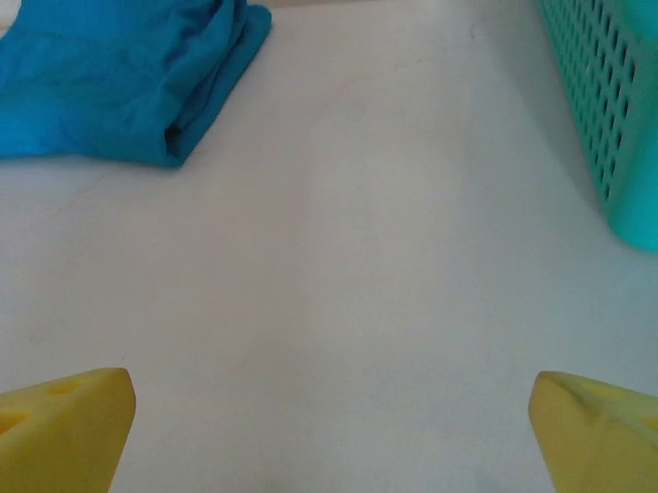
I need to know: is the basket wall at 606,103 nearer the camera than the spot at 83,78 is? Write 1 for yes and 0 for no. 1
